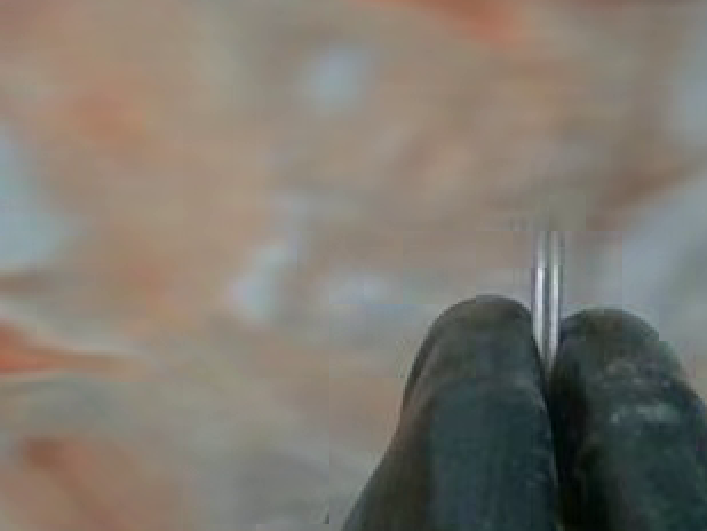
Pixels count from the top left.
- What's the camera depth reading for the spot at 28,337 (centimetres)? Format: JSON
- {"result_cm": 21.2}
- Guess how far the spot at 493,170 is from the lens. In centimetres, please. Format: JSON
- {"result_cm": 20.6}
- how far is the spot at 657,90 from the spot at 456,24 in real life
In centimetres, please. Format: JSON
- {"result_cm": 4.9}
- Is the spot at 657,90 less than 9 centimeters from the camera? Format: JSON
- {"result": false}
- Tell me the distance from the viewpoint to the spot at 456,24. In centimetres, please. Format: JSON
- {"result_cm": 19.1}
- What is the distance between the camera and the spot at 266,120 (centimetres)? Format: JSON
- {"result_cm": 19.6}
